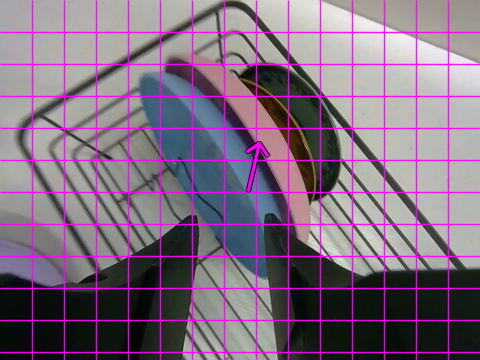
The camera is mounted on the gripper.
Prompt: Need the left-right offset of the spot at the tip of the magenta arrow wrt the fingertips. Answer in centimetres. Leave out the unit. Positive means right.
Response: +1.5

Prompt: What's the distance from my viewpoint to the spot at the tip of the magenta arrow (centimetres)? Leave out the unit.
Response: 15.8

